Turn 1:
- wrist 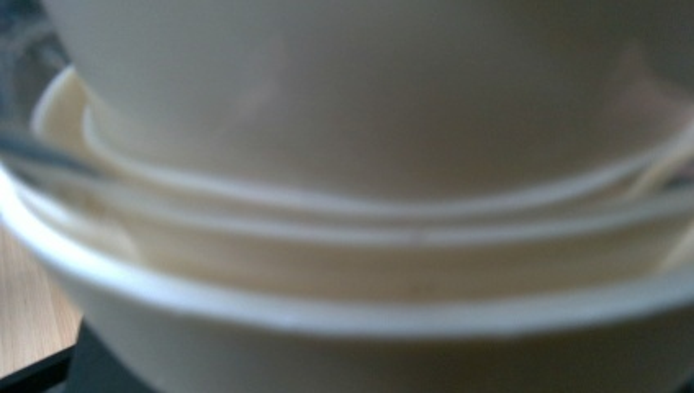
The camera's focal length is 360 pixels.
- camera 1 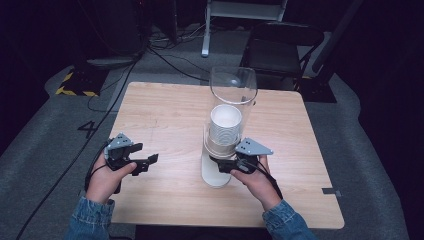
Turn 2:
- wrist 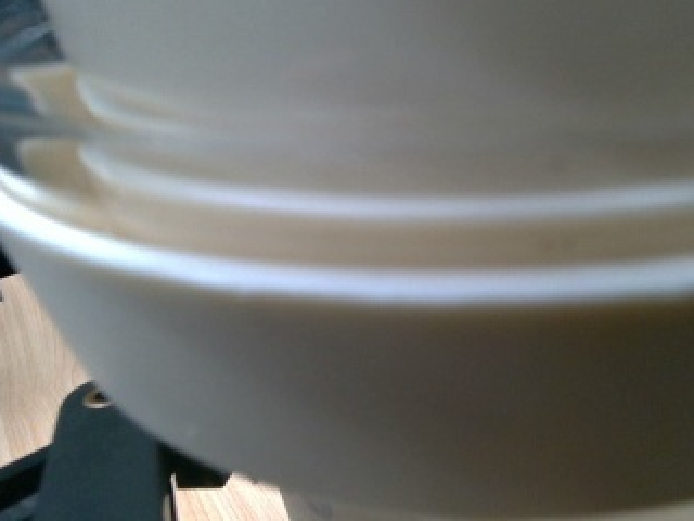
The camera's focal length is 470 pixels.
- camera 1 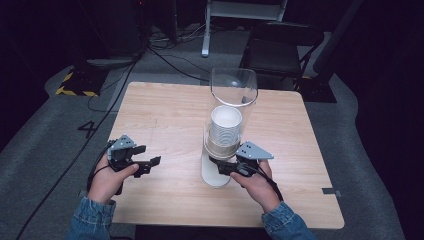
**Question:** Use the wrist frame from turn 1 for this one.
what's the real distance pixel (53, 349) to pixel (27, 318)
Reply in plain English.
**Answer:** About 4 centimetres, straight-line.

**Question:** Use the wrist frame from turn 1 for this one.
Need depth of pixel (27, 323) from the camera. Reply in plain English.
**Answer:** Roughly 24 centimetres from the viewpoint.

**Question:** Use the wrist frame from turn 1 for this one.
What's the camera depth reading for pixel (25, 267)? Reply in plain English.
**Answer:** Maybe 29 centimetres.

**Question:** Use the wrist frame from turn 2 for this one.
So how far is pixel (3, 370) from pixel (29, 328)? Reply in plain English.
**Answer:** I'd say 4 centimetres.

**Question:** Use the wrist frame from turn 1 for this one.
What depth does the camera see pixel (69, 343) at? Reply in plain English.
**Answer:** Roughly 23 centimetres.

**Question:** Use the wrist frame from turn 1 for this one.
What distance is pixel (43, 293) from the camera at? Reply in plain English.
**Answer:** Roughly 26 centimetres from the viewpoint.

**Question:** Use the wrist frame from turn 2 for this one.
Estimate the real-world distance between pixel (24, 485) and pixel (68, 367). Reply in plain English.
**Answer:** About 26 centimetres apart.

